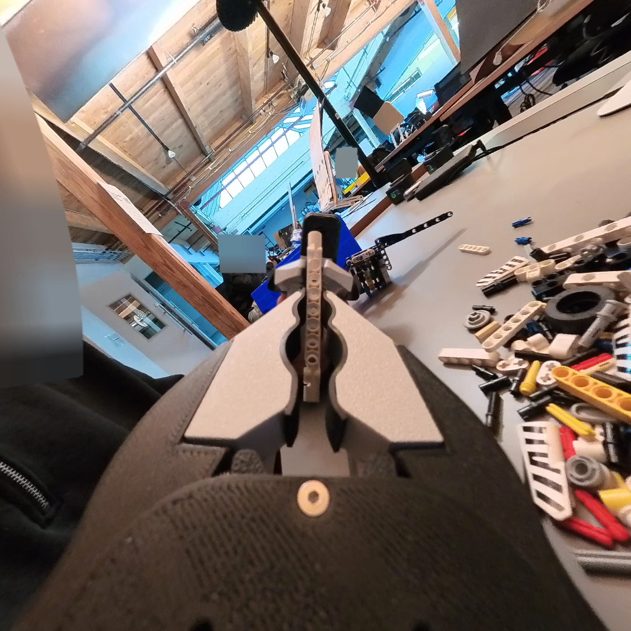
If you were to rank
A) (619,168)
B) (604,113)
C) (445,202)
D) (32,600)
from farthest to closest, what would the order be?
(445,202) → (604,113) → (619,168) → (32,600)

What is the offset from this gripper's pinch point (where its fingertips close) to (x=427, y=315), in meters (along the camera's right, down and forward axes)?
(0.108, 0.014, 0.102)

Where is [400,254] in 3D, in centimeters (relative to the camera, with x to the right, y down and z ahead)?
(14.2, -10.2, 44.1)

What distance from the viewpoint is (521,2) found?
30.2 cm

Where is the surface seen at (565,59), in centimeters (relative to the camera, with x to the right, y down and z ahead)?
(126.3, -129.4, 133.9)

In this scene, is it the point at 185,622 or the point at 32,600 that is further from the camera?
the point at 32,600

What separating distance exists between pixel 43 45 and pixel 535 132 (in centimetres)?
283.4

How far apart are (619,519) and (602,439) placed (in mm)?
26

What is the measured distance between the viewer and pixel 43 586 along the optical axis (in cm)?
15.5

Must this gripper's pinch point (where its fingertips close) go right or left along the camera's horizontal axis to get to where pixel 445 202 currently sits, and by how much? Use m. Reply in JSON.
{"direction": "right", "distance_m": 0.238}

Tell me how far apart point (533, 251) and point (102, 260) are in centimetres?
623.7

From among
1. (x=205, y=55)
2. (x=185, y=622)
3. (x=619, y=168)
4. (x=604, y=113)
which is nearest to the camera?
(x=185, y=622)

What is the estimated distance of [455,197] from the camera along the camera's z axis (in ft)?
1.536

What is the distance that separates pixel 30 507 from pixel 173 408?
22.1 centimetres

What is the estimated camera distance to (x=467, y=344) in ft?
0.629

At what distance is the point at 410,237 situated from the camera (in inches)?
18.37

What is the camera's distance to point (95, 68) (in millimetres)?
1765

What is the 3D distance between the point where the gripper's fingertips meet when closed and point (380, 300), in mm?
219

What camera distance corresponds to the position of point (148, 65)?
3.214 meters

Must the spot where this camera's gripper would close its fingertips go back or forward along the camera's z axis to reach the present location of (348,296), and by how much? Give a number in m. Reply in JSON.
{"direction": "forward", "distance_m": 0.090}

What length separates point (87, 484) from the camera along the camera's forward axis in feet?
0.717

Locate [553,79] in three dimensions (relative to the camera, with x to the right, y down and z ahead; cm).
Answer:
(136.4, -135.5, 151.7)

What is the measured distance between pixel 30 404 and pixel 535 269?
420mm

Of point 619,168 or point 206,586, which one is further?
point 619,168

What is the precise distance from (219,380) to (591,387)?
143mm

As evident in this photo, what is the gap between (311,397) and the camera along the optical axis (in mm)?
121

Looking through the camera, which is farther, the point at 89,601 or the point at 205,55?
the point at 205,55
